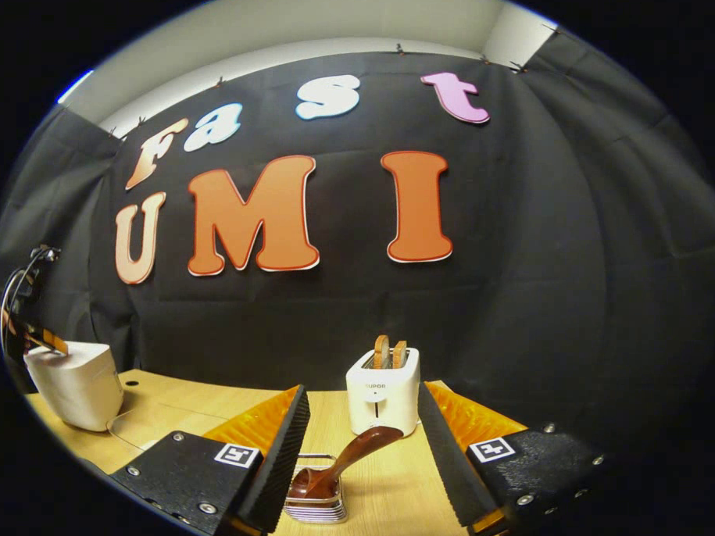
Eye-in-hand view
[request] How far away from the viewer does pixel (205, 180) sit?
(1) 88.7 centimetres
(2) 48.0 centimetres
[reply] 2
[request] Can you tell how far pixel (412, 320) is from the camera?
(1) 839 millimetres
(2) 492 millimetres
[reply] 2
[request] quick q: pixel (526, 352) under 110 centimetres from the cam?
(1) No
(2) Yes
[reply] 2
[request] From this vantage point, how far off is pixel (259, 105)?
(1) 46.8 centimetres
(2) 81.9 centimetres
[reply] 1
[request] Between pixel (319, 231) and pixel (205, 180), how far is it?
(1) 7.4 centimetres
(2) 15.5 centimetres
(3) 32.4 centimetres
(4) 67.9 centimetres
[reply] 3
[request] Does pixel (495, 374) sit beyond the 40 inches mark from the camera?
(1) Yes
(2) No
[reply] 2
